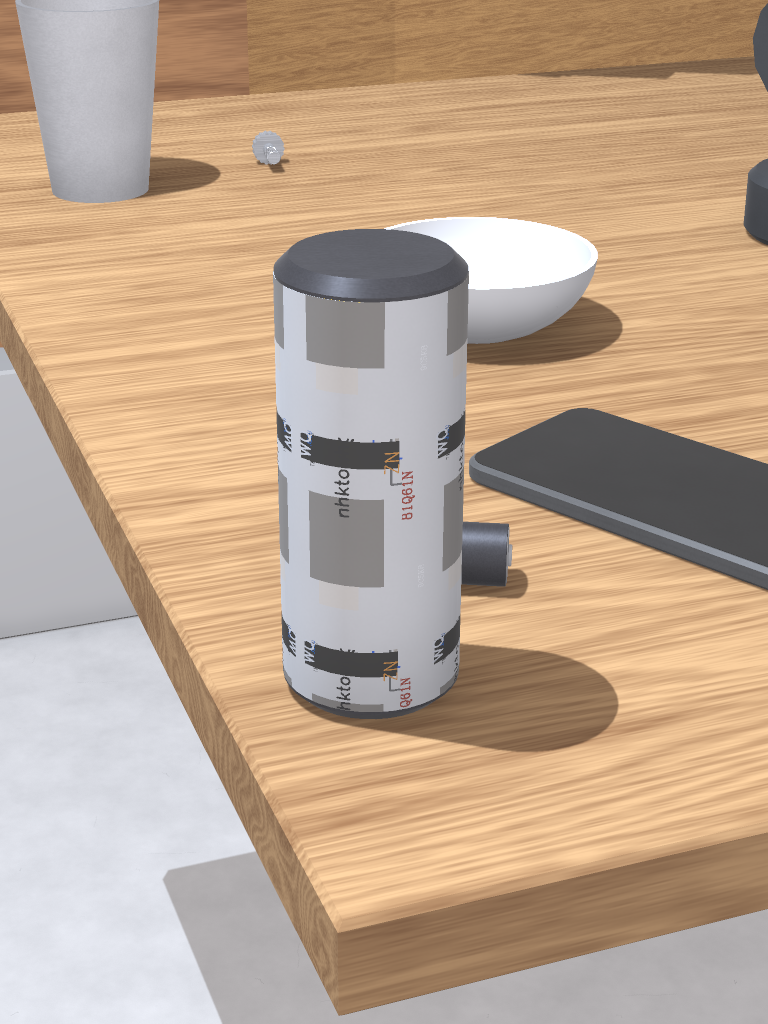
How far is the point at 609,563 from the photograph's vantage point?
60.7 cm

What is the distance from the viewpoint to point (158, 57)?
2.624m

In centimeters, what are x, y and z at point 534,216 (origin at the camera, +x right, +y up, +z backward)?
(8.4, 16.4, -98.5)

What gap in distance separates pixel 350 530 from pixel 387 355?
0.052 meters

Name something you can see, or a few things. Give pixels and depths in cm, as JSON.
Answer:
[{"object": "can", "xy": [371, 467], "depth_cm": 47.8}]

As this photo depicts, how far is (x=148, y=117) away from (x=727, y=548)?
20.92 inches

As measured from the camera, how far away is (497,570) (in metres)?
0.580

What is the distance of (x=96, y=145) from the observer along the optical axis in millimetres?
989

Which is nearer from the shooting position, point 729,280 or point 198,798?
point 729,280

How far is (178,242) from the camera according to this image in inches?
36.98

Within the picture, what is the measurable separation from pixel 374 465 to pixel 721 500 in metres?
0.199

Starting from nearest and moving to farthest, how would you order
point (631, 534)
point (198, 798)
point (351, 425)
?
1. point (351, 425)
2. point (631, 534)
3. point (198, 798)

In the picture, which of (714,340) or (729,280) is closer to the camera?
(714,340)

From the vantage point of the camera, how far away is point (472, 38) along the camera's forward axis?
456.2 centimetres

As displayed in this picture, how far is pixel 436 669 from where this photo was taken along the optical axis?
514 millimetres

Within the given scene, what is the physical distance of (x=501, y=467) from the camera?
2.161 ft

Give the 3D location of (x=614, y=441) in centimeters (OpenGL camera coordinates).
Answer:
(8.9, 2.7, -68.1)

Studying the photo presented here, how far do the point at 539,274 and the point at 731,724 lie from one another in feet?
1.221
